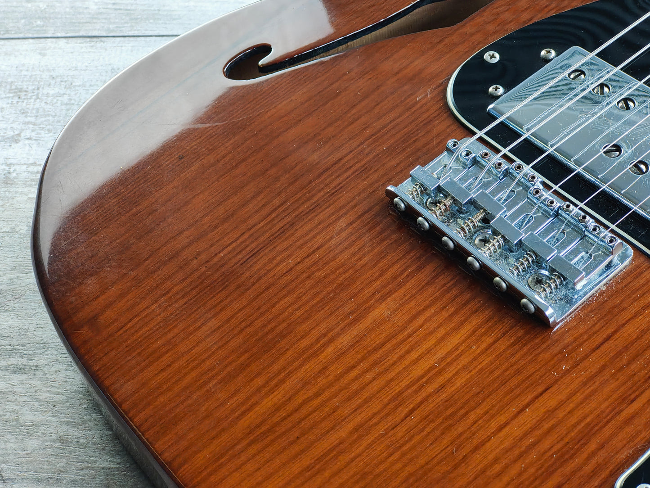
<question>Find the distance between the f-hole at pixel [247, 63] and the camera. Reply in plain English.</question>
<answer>From the viewpoint of this photo, the f-hole at pixel [247, 63] is 41.9 centimetres away.</answer>
